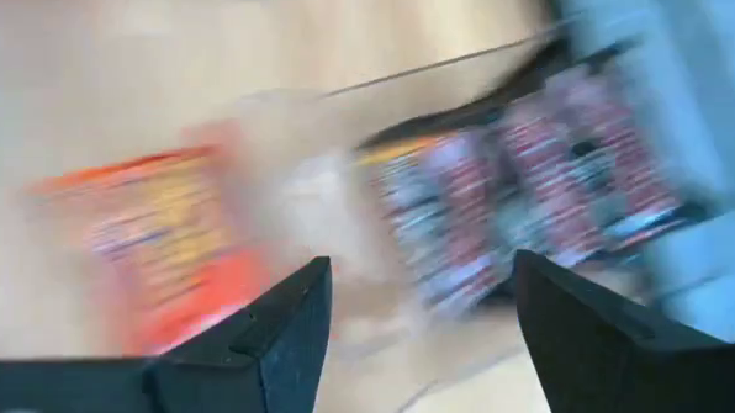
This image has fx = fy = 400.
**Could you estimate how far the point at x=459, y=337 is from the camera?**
I'd say 0.293 m.

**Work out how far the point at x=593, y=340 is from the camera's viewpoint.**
Depth: 0.069 m.

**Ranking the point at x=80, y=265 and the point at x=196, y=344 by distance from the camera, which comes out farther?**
My answer is the point at x=80, y=265.

